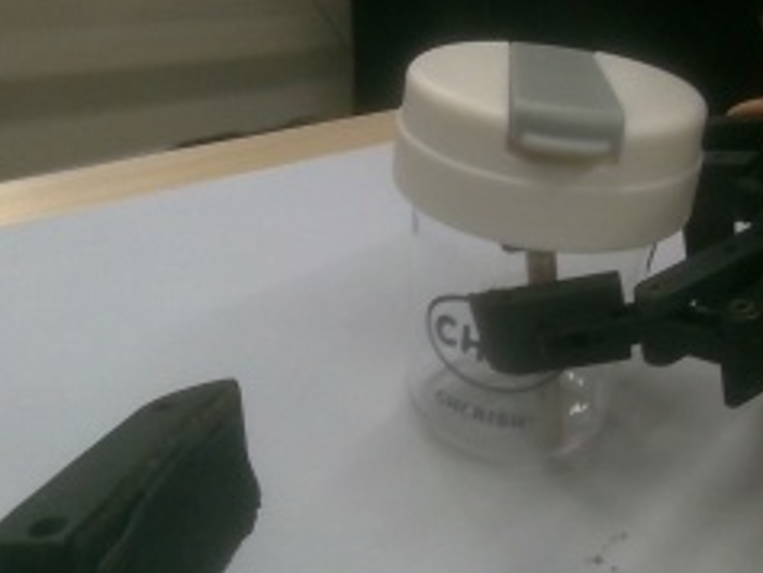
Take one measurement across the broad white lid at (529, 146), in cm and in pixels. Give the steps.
Real size ≈ 7.5 cm
Opposite edges: (401, 131), (701, 167)
Size in the image = √((701 - 401)² + (167 - 131)²) = 302 px
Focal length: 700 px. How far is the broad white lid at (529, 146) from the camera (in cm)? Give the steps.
Depth = focal length × real size / size in the image = 700 × 7.5 / 302 = 17.4 cm
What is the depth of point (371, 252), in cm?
33.9
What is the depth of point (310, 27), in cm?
166.6
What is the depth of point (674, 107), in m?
0.168
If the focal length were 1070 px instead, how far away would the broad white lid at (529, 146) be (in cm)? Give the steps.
Depth = focal length × real size / size in the image = 1070 × 7.5 / 302 = 26.6 cm
